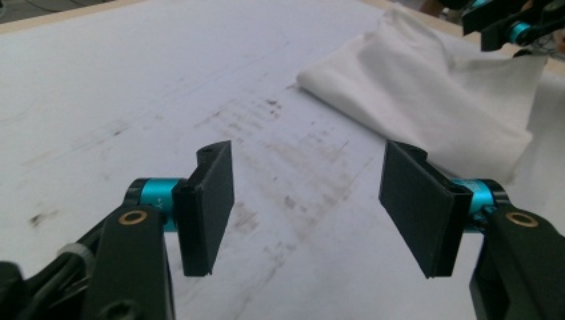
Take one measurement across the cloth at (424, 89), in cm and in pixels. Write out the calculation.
True size ≈ 18.0 cm
Edge pixels: (329, 57), (527, 125)
Apparent size = √((527 − 329)² + (125 − 57)²) = 209 px
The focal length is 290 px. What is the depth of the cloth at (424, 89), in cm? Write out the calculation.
Distance from the camera = focal length × true size ÷ apparent size = 290 × 18.0 ÷ 209 = 25.0 cm
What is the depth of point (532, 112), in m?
0.297
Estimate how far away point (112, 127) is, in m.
0.218
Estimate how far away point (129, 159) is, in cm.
19.8
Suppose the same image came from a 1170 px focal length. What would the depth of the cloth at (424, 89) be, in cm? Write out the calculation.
Distance from the camera = focal length × true size ÷ apparent size = 1170 × 18.0 ÷ 209 = 100.8 cm
